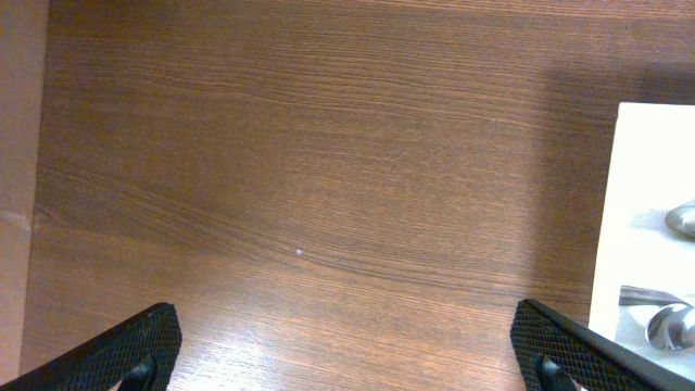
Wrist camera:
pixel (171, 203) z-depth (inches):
16
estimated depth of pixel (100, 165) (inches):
16
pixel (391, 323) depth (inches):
14
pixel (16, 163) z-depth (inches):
16
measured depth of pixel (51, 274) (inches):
17
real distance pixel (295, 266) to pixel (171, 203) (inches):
6
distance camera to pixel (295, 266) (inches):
15
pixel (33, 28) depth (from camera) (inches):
16
